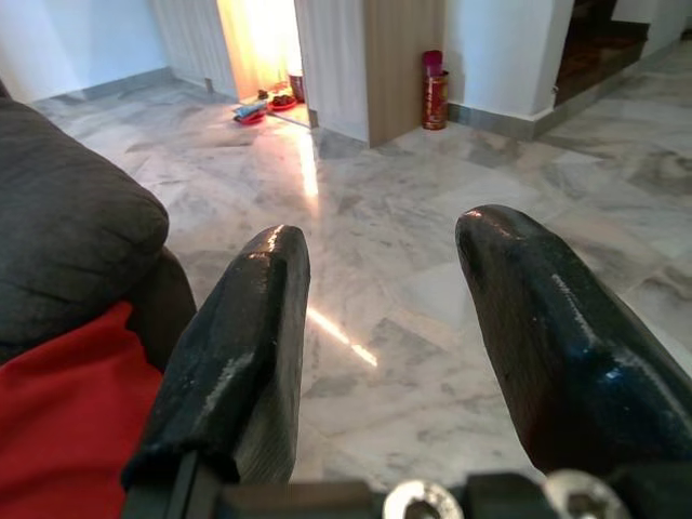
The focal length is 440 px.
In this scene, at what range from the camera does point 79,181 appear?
1.542ft

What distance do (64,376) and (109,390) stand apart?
41 millimetres

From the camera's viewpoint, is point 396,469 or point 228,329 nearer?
point 228,329

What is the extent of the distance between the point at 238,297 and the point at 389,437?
83.0 centimetres

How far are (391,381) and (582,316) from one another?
890mm

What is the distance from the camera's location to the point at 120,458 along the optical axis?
391mm

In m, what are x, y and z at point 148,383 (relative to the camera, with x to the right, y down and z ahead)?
(-0.212, 0.137, 0.468)

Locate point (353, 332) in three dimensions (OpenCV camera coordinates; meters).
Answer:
(0.017, 0.180, 1.024)

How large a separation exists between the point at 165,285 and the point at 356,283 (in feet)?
2.303

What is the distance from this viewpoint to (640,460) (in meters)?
0.060

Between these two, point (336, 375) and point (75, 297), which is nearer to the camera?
point (75, 297)

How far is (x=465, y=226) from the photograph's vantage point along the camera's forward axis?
99mm

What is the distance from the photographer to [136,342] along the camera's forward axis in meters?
0.472

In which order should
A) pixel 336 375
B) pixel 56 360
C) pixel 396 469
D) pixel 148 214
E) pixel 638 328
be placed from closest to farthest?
pixel 638 328 < pixel 56 360 < pixel 148 214 < pixel 396 469 < pixel 336 375

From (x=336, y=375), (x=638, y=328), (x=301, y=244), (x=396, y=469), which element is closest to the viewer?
(x=638, y=328)

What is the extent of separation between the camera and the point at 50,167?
1.628ft

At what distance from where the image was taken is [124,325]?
1.493 feet

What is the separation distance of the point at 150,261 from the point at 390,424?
575mm

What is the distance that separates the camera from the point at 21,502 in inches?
13.44

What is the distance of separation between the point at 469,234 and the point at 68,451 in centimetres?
41.5

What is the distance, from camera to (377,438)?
0.818 metres

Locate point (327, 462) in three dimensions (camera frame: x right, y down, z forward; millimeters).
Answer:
(-34, 376, 793)
